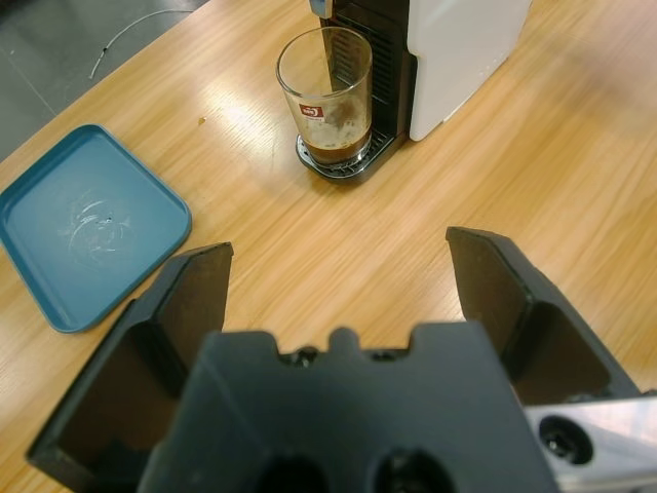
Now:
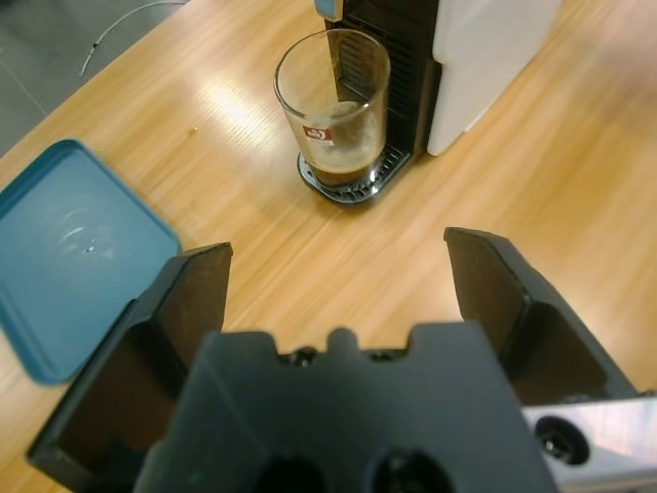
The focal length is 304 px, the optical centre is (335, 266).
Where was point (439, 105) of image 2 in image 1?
[417, 93]
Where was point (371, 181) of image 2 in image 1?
[358, 159]
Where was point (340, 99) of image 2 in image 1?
[333, 89]
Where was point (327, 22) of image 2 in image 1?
[321, 19]
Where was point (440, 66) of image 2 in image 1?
[415, 58]
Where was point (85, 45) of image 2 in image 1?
[95, 49]
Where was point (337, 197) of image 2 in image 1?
[329, 173]
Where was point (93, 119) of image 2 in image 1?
[113, 108]
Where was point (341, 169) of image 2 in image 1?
[332, 146]
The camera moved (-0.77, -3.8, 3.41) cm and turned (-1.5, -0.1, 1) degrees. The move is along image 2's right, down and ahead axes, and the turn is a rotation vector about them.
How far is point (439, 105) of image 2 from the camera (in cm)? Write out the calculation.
In image 1: (417, 93)
Lens distortion: small
Corrected for the turn = (417, 93) rotated by (1.5, 0.1, -1) degrees = (416, 81)
Disparity in y = 81 - 105 = -24 px
Pixels from centre = 81 - 266 = -185 px
Depth = (focal length * move down - pixels from centre * move ahead) / disparity = (304 * (-3.8) - (-185) * 3.41) / (-24) = (-1155.2 - (-630.85)) / (-24) = -524.35 / (-24) = 21.8 cm
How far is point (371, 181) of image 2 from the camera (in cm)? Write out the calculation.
In image 1: (358, 159)
Lens distortion: small
Corrected for the turn = (358, 159) rotated by (1.5, 0.1, -1) degrees = (357, 150)
Disparity in y = 150 - 181 = -31 px
Pixels from centre = 150 - 266 = -116 px
Depth = (focal length * move down - pixels from centre * move ahead) / disparity = (304 * (-3.8) - (-116) * 3.41) / (-31) = (-1155.2 - (-395.56)) / (-31) = -759.64 / (-31) = 24.5 cm
